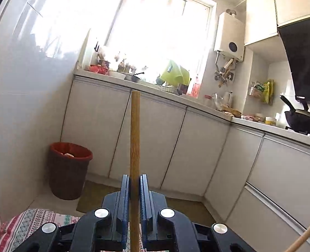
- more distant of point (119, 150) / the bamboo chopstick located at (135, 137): point (119, 150)
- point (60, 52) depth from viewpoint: 25 inches
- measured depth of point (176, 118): 44 inches
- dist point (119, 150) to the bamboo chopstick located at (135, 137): 40 inches
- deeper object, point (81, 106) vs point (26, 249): point (81, 106)
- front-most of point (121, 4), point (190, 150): point (190, 150)
